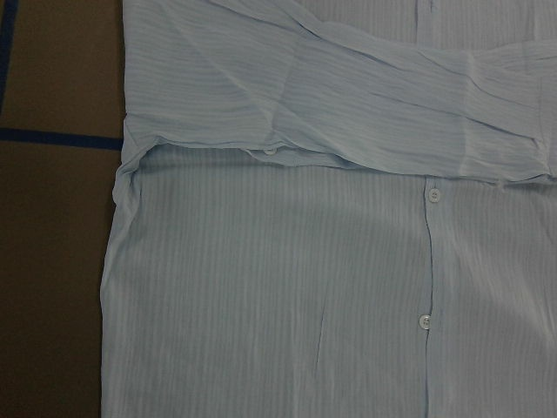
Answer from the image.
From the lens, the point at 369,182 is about 35 centimeters away.
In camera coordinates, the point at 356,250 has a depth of 34 centimeters.
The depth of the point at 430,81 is 38 centimeters.
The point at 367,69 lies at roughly 37 centimeters from the camera.
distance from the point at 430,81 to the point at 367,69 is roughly 6 centimeters
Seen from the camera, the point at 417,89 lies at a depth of 38 centimeters.
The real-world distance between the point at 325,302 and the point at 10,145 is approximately 28 centimeters.
